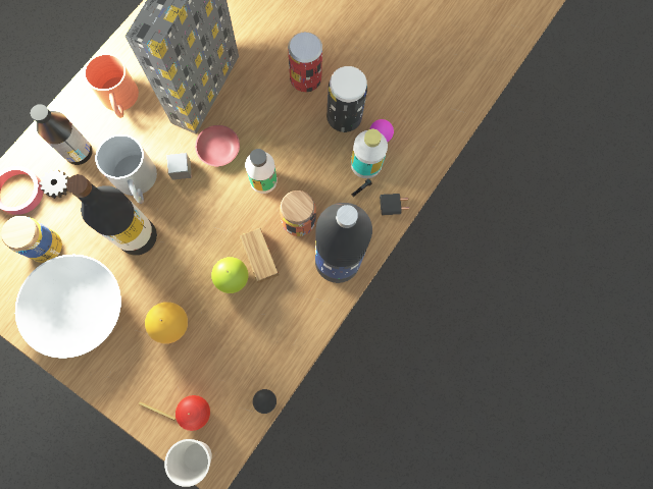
How far is the bottle at column 341, row 241 from where the picture was taken? In cm, please. Roughly is fine. 87
Any idea how far the spot at column 605, row 320 is from the spot at column 76, row 386? In cm, please. Roughly is fine. 172
Could you estimate how far the cube at column 179, row 166 is from the camera? In cm, please. Roughly is fine. 113
Would you say the spot at column 605, row 320 or the can at column 305, row 61 is farther from the camera? spot at column 605, row 320
Any idea how far the spot at column 362, row 87 is from the cube at column 179, row 166? In cm, please. Roughly is fine. 38
